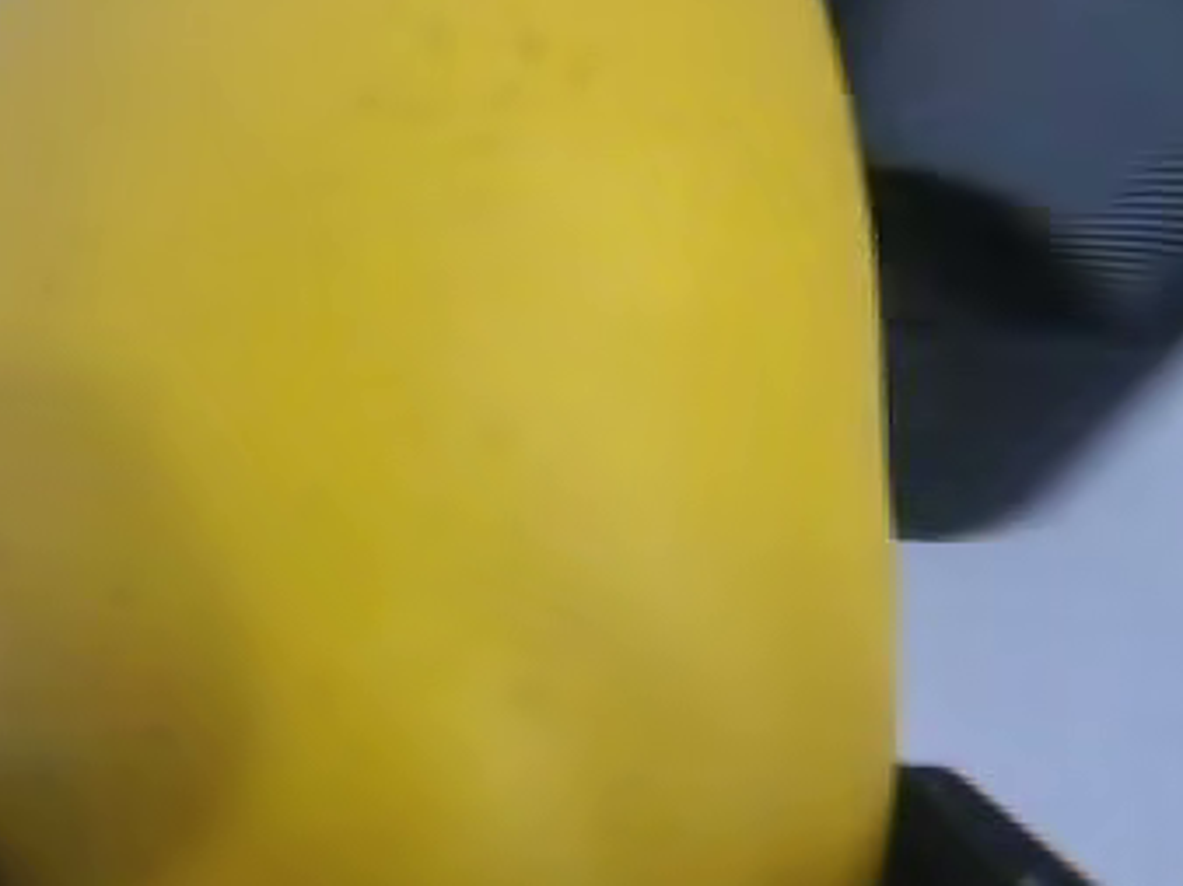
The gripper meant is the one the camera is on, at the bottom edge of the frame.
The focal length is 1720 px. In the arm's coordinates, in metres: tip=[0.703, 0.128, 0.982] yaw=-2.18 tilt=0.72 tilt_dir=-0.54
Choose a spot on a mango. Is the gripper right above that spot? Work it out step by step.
Mango: at (397, 492)
Spot straight below the gripper: (410, 877)
Gap right in the image ≈ 0.002 m
Gap up in the image ≈ 0.013 m
Image right, in the arm's axes = (cos(yaw), sin(yaw)) = (cos(-2.18), sin(-2.18)) = (-0.572, -0.820)
Image up, in the arm's axes = (-sin(yaw), cos(yaw)) = (0.820, -0.572)
Move = gap right × image right + gap up × image up = 0.002 × (-0.572, -0.820) + 0.013 × (0.820, -0.572) = (0.010, -0.009) m
Target = tip + move = (0.703, 0.128) + (0.010, -0.009) = (0.713, 0.119) m
Length of the move = √(0.010² + (-0.009)²) = 0.013 m
Lined up (within 0.02 m)? 0.013 < 0.02, so yes
